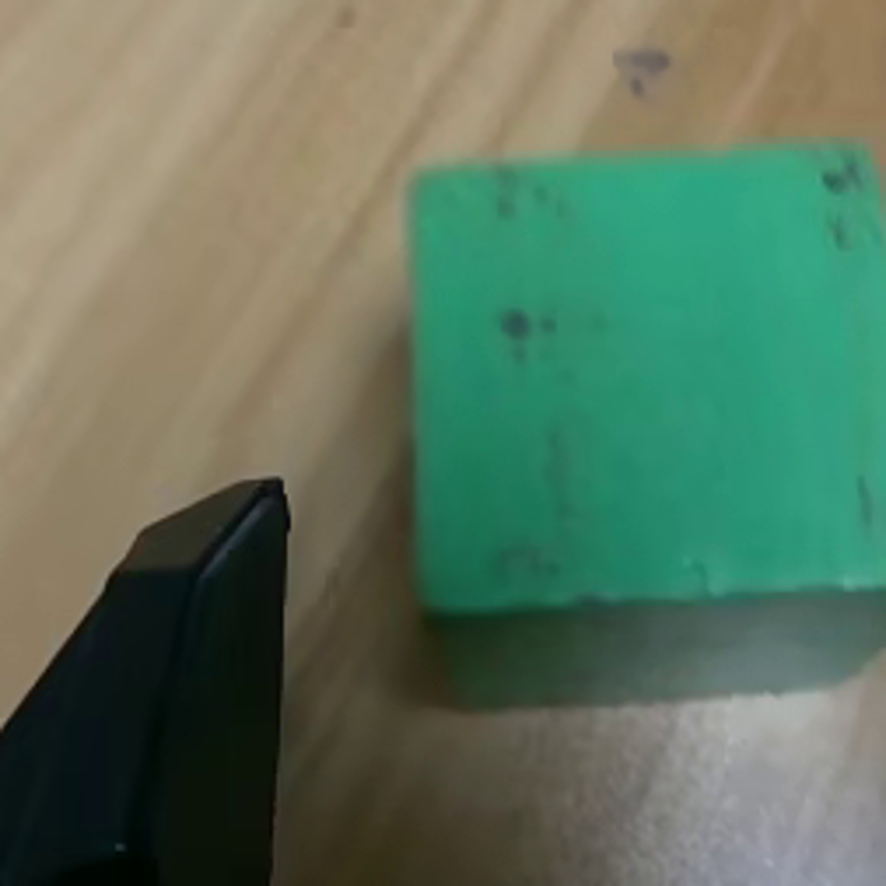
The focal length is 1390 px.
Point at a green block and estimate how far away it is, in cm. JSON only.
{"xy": [674, 499], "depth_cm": 12.0}
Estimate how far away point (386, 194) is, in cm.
17.3
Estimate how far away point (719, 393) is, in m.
0.12
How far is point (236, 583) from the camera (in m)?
0.11
